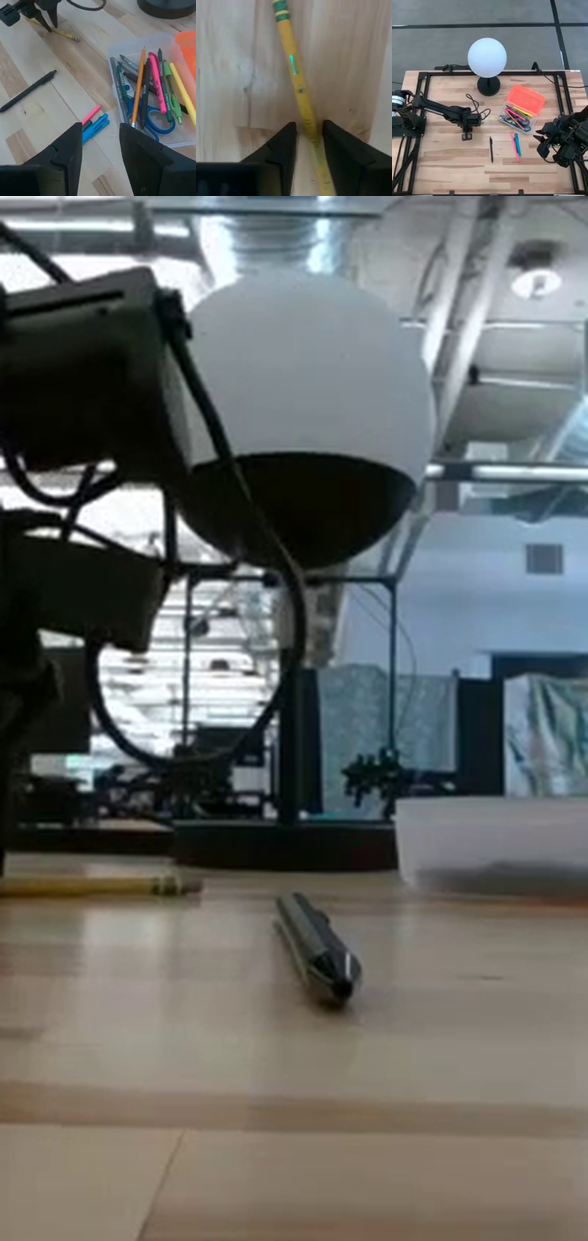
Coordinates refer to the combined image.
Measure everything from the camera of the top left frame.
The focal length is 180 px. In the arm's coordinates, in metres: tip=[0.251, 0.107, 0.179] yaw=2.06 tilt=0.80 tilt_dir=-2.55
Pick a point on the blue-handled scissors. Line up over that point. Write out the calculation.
Blue-handled scissors: at (149, 120)
Going straight down, the gripper lands at: (104, 161)
Offset right in the picture ≈ 0.078 m
Offset up in the picture ≈ 0.063 m
Picture right, in the arm's axes = (cos(yaw), sin(yaw)) = (cos(2.06), sin(2.06)) = (-0.470, 0.883)
Picture up, in the arm's axes = (-sin(yaw), cos(yaw)) = (-0.883, -0.470)
Move = offset right * picture right + offset up * picture up = 0.078 * (-0.470, 0.883) + 0.063 * (-0.883, -0.470) = (-0.092, 0.039) m
Target = tip + move = (0.251, 0.107) + (-0.092, 0.039) = (0.159, 0.146) m
Distance to move = sqrt((-0.092)^2 + 0.039^2) = 0.100 m
Lined up before the move (within 0.02 m)? 0.100 >= 0.02, so no
